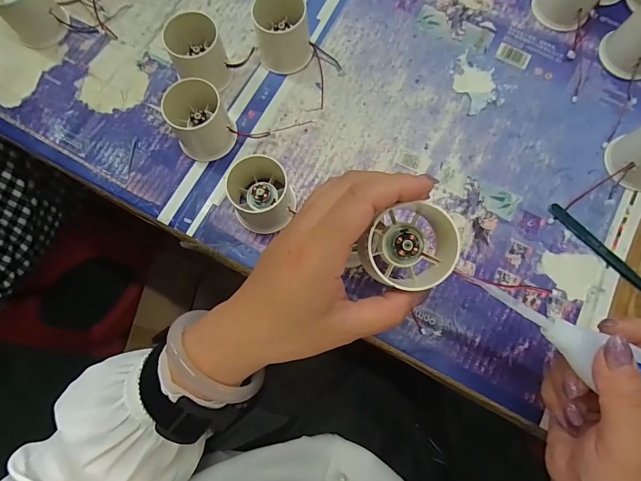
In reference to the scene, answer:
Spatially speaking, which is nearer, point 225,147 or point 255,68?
point 225,147

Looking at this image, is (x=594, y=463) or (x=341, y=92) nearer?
(x=594, y=463)

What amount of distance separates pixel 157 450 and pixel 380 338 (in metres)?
0.185

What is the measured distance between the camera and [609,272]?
0.320 m

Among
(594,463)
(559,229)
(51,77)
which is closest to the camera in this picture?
(594,463)

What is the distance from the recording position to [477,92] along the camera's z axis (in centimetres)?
36.3

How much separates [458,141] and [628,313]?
21.2 centimetres

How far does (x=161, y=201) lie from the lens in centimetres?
33.4

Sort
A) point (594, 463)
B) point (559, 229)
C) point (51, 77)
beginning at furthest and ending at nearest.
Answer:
point (51, 77) > point (559, 229) > point (594, 463)

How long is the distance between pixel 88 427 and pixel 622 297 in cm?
42.5

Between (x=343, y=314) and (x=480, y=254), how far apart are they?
186 mm

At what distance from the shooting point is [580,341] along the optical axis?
0.205 m

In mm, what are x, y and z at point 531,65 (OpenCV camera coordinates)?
(213, -176, 369)

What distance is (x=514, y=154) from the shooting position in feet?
1.144

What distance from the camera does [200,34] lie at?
32.9 centimetres

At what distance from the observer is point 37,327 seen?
2.526 feet

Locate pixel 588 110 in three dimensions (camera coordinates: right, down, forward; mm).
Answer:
(262, -126, 356)

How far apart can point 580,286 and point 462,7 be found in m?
0.302

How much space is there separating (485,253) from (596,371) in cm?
14.2

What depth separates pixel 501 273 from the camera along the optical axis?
1.049 ft

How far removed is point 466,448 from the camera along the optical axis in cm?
46.5

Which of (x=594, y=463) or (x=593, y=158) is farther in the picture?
(x=593, y=158)

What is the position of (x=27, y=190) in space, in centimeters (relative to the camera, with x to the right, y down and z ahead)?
(-41.3, -6.9, 49.0)
